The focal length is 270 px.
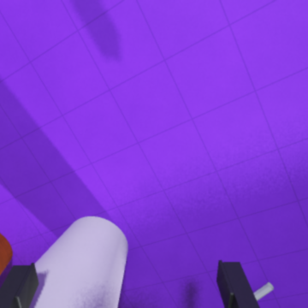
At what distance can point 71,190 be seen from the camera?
223 mm

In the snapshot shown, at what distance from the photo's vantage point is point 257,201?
0.659 feet

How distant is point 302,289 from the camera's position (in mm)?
224

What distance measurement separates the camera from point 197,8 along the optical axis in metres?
0.16

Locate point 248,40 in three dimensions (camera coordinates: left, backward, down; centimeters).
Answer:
(-5.5, -16.3, -6.7)

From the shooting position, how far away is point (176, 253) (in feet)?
0.76

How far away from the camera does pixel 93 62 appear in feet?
0.59

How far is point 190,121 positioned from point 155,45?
5.4 cm

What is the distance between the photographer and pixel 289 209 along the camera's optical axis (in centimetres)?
19.9

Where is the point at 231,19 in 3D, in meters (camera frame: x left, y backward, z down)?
(-0.045, -0.160, -0.078)

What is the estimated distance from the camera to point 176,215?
216mm

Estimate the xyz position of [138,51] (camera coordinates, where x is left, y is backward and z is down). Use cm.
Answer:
(1.0, -17.4, -6.6)

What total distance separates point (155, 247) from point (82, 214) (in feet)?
0.23

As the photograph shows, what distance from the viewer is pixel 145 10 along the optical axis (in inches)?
6.48
